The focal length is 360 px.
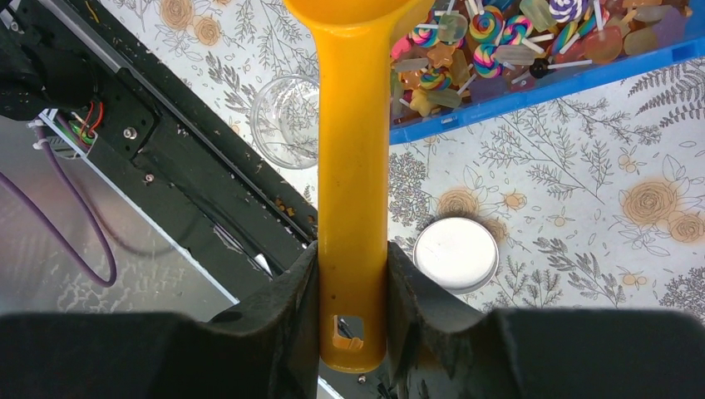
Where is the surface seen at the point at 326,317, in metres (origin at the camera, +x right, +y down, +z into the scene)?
(-0.009, 0.036, 0.113)

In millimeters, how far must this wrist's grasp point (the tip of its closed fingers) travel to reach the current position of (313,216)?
274

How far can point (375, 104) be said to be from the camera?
11.1 cm

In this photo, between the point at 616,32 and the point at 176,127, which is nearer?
the point at 616,32

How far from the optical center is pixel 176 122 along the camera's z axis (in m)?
0.41

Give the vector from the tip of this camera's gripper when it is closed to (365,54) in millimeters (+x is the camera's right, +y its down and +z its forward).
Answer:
(4, -64, -40)

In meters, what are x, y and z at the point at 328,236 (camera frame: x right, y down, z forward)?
(-0.009, 0.010, 0.114)

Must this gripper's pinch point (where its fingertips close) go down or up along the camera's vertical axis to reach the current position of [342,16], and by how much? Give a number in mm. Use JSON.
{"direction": "up", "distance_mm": 74}

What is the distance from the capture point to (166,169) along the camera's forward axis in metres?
0.42

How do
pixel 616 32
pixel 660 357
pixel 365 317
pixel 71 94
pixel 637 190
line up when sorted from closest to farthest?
pixel 660 357 → pixel 365 317 → pixel 616 32 → pixel 637 190 → pixel 71 94

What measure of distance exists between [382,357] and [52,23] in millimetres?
516

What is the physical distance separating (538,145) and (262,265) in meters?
0.32

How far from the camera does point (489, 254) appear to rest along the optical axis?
0.37 m

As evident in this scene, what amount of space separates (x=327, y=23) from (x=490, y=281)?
33.9cm

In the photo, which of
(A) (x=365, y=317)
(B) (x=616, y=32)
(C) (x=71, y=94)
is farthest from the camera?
(C) (x=71, y=94)

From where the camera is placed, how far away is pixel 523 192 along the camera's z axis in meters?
0.35

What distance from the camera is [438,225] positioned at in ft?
1.22

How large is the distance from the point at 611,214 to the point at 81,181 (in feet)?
1.99

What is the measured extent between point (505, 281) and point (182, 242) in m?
0.38

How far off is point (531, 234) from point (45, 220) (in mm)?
609

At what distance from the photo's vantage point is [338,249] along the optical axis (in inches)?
4.47

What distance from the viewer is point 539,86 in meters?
0.27

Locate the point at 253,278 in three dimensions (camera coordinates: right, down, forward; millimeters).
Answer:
(-123, 91, 433)

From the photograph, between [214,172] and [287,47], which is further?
[214,172]

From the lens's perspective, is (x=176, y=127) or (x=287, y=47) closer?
(x=287, y=47)

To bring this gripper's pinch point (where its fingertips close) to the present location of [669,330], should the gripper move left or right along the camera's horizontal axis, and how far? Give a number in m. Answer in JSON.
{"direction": "right", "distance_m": 0.030}

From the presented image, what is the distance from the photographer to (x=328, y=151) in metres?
0.11
